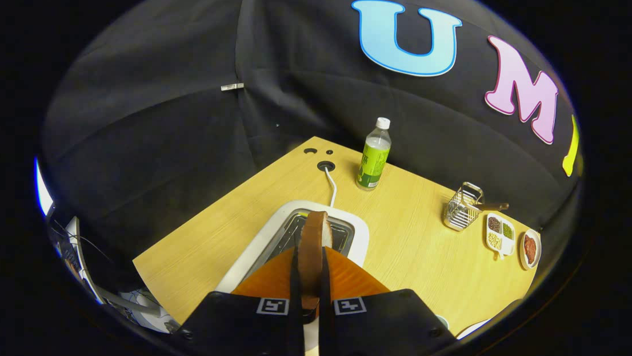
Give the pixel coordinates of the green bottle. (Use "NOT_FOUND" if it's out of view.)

374,156

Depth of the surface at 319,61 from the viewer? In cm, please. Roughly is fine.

53 cm.

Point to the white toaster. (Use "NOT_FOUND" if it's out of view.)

362,230

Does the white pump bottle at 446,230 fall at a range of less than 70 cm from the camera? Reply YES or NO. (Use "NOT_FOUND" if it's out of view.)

NOT_FOUND

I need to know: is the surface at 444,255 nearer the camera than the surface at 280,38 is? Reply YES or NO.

YES.

